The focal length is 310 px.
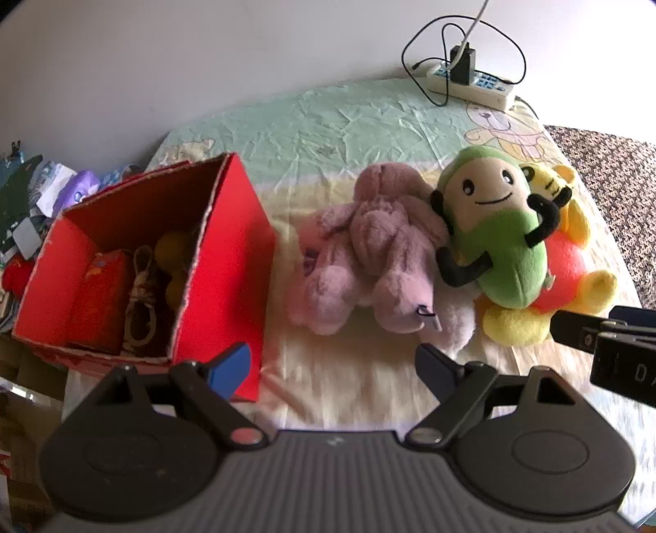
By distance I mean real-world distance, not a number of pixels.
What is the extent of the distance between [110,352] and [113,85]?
2.055ft

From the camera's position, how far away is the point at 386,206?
0.718ft

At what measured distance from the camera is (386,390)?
0.242 metres

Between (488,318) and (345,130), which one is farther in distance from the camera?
(345,130)

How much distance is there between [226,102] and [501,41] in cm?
57.7

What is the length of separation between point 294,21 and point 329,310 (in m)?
0.558

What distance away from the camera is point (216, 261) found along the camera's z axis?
0.689 feet

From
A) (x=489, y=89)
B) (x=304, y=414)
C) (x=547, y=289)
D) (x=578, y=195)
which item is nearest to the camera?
(x=547, y=289)

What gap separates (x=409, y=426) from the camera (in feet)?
0.729

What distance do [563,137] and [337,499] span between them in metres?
0.848

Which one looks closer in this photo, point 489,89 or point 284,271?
point 284,271

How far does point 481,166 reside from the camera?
192mm

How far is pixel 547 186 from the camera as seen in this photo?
216 millimetres

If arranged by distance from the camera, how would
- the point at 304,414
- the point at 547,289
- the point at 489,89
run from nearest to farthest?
the point at 547,289
the point at 304,414
the point at 489,89

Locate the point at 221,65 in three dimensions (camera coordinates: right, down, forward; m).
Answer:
(-0.242, -0.430, 0.491)

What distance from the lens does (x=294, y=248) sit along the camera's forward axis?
337mm

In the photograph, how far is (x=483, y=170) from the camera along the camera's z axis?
7.50 inches

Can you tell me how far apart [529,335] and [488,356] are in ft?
0.157

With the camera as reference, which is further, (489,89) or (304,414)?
(489,89)

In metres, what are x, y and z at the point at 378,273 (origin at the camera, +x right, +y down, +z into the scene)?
(0.028, 0.000, 0.210)

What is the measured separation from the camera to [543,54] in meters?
0.418

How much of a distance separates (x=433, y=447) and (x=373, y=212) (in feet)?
0.583

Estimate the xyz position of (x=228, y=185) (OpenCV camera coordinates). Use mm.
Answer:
(-91, -72, 235)
